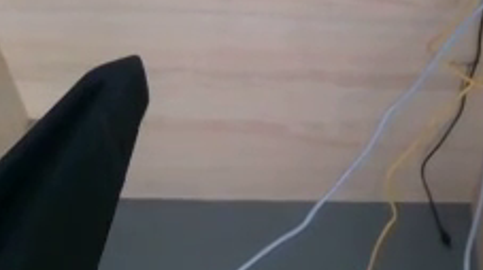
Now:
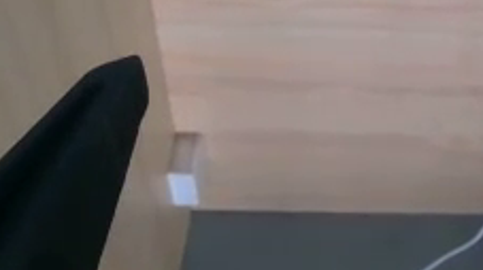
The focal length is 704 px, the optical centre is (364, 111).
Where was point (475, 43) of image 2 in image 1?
[305, 27]
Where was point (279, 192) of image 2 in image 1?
[146, 178]
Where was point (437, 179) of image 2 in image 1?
[300, 166]
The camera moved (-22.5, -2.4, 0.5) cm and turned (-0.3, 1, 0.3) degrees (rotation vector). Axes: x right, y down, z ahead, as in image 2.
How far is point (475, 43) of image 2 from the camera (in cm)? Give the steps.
In image 1: (305, 27)
Lens distortion: small
With the camera's turn undone = (305, 27) rotated by (0.3, -1, -0.3) degrees = (292, 23)
Disparity in x = 292 − 475 = -183 px
Pixels from centre = 292 − 364 = -72 px
Depth = (focal length × move right − pixels from centre × move ahead) / disparity = (704 × (-22.5) − (-72) × 0.5) / (-183) = (-15840 − (-36)) / (-183) = -15804 / (-183) = 86.4 cm
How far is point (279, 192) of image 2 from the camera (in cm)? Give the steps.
In image 1: (146, 178)
Lens distortion: small
With the camera's turn undone = (146, 178) rotated by (0.3, -1, -0.3) degrees = (133, 176)
Disparity in x = 133 − 279 = -146 px
Pixels from centre = 133 − 364 = -231 px
Depth = (focal length × move right − pixels from centre × move ahead) / disparity = (704 × (-22.5) − (-231) × 0.5) / (-146) = (-15840 − (-115.5)) / (-146) = -15724.5 / (-146) = 107.7 cm
